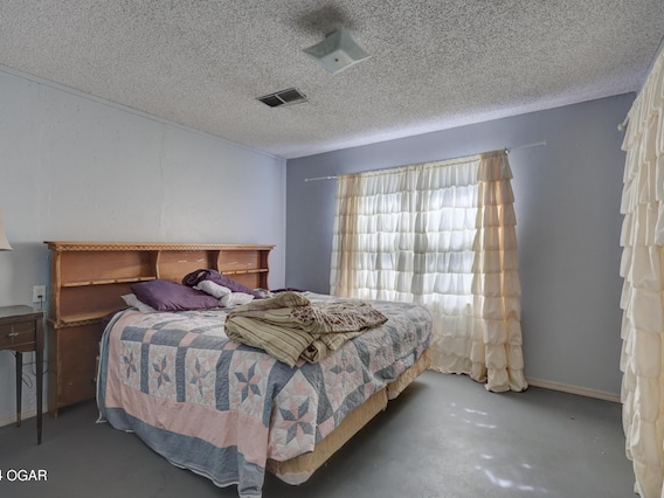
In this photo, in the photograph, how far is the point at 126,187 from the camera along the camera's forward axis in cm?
307

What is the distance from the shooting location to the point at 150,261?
3143 millimetres

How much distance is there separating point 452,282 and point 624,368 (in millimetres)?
1586

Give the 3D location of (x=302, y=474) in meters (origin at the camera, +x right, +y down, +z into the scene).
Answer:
(-0.14, 1.02, 1.52)

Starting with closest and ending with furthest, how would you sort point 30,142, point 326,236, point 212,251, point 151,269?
1. point 30,142
2. point 151,269
3. point 212,251
4. point 326,236

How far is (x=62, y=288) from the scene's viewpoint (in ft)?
8.40

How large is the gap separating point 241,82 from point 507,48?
6.28ft

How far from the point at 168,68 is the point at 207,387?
2.20 m

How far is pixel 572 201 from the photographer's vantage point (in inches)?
119

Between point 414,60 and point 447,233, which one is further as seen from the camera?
point 447,233

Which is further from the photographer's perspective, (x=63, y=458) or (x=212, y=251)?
(x=212, y=251)

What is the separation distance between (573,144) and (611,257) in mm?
1061

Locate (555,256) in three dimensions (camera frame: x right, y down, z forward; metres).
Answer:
(2.08, 0.07, 3.08)

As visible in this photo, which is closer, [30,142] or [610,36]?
[610,36]

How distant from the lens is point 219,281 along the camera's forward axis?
127 inches

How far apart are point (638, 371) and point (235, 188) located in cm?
391

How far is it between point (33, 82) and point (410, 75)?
2855 mm

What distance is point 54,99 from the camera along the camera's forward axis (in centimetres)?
263

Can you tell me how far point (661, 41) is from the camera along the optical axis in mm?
2103

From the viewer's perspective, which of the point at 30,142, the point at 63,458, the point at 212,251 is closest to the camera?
the point at 63,458

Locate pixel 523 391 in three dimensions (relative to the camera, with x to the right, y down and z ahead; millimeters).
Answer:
(1740, 1293, 3017)

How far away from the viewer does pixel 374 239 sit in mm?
4032

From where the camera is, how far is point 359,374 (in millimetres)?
1914
